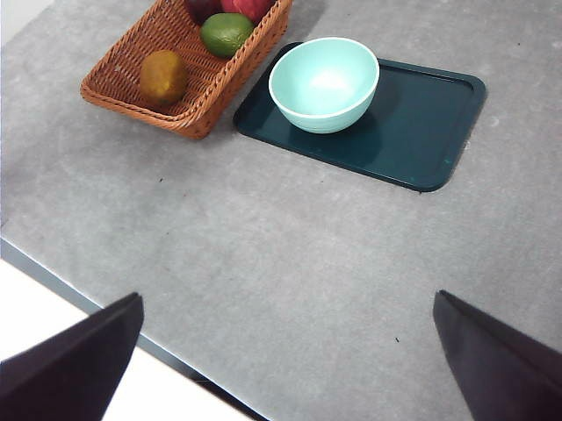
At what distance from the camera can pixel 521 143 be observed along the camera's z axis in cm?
40.9

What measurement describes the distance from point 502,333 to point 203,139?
45.1 centimetres

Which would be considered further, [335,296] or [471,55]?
[471,55]

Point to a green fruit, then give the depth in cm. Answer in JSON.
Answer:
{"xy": [226, 33], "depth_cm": 50.8}

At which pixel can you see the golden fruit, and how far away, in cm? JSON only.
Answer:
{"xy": [164, 76], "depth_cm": 49.2}

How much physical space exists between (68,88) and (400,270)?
554 mm

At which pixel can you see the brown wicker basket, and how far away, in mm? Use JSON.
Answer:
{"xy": [133, 92], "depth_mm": 550}

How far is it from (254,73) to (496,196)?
0.341 meters

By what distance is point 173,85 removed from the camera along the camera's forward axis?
498mm

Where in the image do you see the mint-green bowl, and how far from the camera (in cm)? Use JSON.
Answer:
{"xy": [324, 83], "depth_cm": 47.7}

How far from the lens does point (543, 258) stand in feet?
1.146

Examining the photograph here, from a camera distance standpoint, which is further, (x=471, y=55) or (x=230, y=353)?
(x=471, y=55)

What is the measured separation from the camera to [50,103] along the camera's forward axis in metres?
0.596

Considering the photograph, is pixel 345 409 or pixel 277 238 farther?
pixel 277 238

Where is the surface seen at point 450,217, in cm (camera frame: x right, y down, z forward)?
(15.7, 0.8, 38.4)

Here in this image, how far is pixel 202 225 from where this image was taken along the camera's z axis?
1.428ft

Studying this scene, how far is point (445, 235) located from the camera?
377mm

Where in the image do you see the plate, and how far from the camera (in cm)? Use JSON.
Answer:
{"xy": [421, 123], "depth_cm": 44.2}

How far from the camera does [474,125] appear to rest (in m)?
0.431

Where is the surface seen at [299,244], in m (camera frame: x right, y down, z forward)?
(0.011, 0.036, 0.402)

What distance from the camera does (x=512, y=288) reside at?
0.342 meters

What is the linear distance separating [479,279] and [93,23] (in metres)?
0.715
